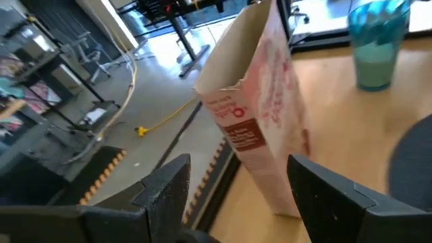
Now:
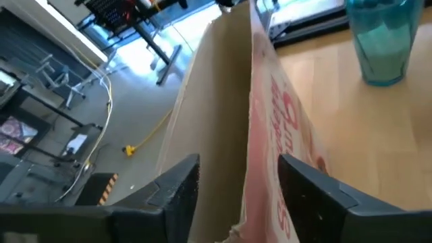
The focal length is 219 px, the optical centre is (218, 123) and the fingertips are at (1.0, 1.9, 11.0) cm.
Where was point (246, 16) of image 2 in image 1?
[268, 6]
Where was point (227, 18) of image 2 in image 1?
[256, 7]
